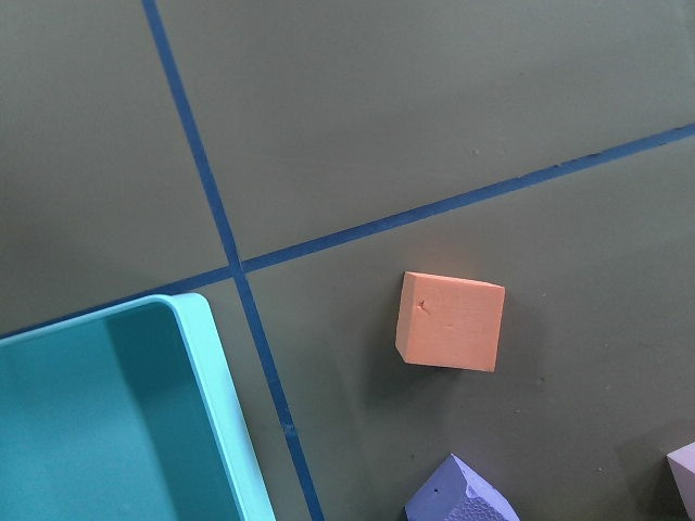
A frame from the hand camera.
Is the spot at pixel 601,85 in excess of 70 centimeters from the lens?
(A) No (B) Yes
A

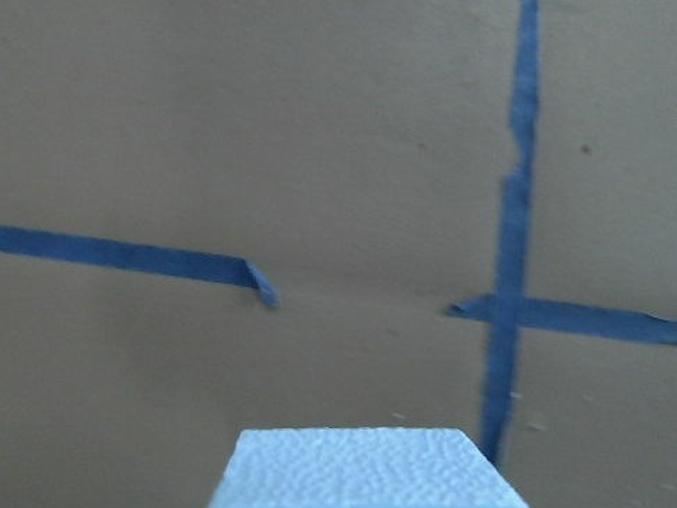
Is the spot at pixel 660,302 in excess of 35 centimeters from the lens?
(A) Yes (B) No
B

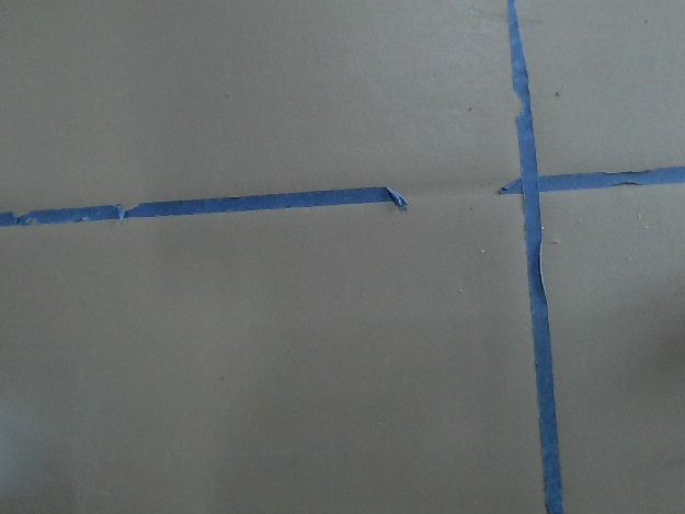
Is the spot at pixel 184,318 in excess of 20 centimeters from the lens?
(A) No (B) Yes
B

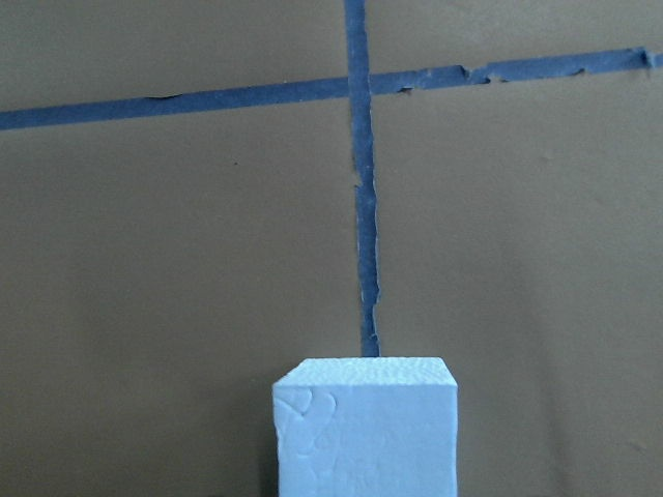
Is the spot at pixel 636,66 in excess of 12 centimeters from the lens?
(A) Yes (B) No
A

